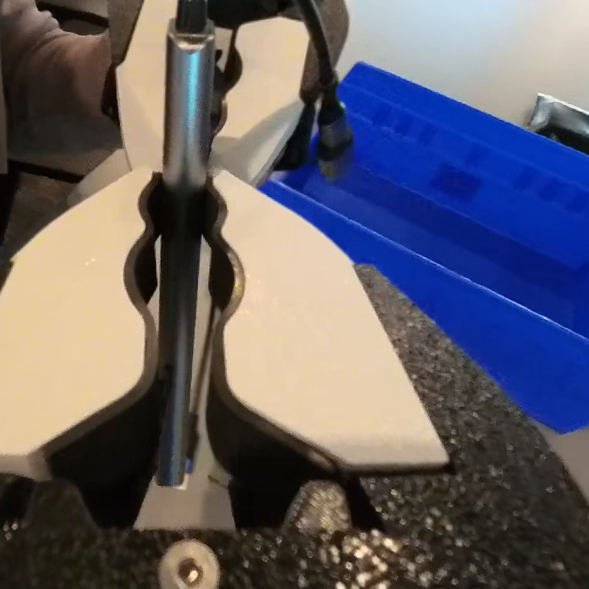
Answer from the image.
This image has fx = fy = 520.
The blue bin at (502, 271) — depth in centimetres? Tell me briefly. Looks like 52.6 centimeters.
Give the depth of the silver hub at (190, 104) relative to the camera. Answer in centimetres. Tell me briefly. The camera is 10.0 centimeters from the silver hub at (190, 104).
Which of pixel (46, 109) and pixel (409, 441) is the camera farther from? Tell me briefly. Pixel (46, 109) is farther.
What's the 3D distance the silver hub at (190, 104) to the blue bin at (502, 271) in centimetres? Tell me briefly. 47.2 centimeters or so.
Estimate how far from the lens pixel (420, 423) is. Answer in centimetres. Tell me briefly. It's 7.7 centimeters away.
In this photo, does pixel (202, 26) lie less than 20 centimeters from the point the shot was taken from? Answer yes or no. Yes.
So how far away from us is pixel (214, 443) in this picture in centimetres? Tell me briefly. That's 8.1 centimeters.
